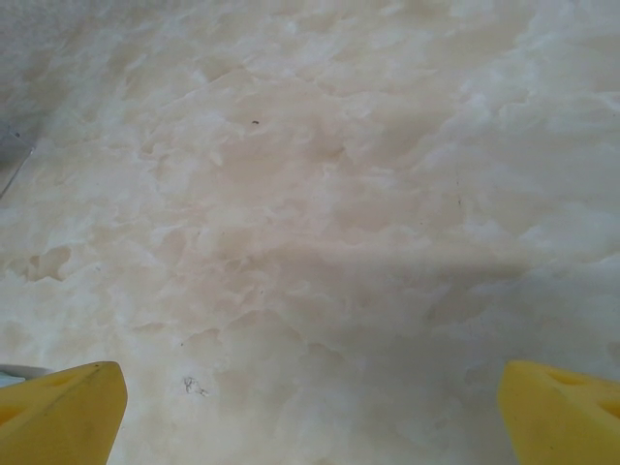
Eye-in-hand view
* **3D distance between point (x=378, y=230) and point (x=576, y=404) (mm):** 138
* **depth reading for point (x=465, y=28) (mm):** 245
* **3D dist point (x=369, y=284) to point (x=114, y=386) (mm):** 127
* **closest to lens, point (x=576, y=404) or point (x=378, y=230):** point (x=576, y=404)
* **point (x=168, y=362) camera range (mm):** 206
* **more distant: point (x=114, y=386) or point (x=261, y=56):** point (x=261, y=56)
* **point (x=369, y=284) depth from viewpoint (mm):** 190
